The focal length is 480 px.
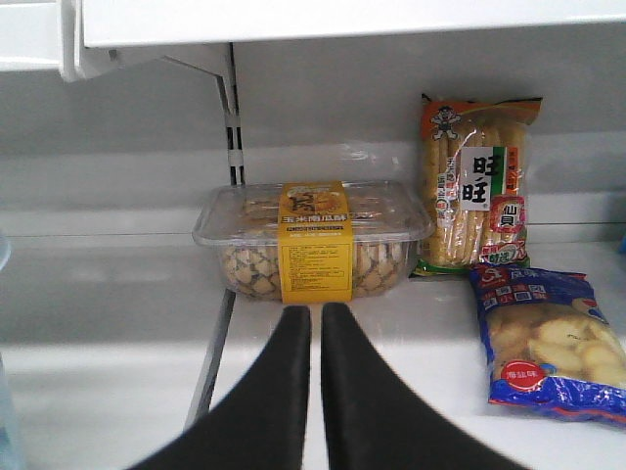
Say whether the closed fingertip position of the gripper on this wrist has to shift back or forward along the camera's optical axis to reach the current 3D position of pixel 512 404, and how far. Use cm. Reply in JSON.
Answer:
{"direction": "forward", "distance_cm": 22.9}

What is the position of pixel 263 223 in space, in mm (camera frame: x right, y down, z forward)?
(-50, 4, 490)

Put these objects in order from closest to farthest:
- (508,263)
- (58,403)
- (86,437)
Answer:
(86,437) < (58,403) < (508,263)

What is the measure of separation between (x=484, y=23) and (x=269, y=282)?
1.187 feet

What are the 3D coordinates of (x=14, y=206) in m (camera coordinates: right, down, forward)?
(-0.379, -0.018, 0.618)

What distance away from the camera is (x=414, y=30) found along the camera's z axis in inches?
7.62

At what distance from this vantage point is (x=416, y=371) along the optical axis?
1.361 ft

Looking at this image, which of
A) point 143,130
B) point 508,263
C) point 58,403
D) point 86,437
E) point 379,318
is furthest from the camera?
point 143,130

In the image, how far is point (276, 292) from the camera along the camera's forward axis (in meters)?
0.51

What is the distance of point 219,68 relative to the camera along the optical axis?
522 millimetres

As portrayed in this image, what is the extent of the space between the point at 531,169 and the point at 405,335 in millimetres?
285

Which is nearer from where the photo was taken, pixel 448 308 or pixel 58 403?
pixel 58 403

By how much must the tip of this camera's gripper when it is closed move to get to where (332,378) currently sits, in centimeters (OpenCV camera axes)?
(0.3, -0.2, -3.4)

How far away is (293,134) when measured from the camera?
1.912 ft

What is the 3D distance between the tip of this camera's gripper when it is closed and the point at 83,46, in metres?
0.16

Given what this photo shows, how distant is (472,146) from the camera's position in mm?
534

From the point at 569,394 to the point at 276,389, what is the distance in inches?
13.29

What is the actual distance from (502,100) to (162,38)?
46.6 centimetres

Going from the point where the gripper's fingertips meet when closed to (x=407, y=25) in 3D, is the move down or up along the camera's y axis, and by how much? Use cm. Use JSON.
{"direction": "up", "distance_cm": 10.7}

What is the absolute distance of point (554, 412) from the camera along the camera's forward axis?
1.137 ft

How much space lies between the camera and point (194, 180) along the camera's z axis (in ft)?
1.99

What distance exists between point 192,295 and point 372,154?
27.1cm

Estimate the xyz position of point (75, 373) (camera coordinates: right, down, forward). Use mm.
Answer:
(-214, 138, 440)

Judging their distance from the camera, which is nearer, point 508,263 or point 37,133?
point 508,263

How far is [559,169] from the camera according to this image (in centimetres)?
59.9

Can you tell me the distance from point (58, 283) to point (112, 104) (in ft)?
0.73

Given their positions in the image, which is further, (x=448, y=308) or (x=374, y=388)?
(x=448, y=308)
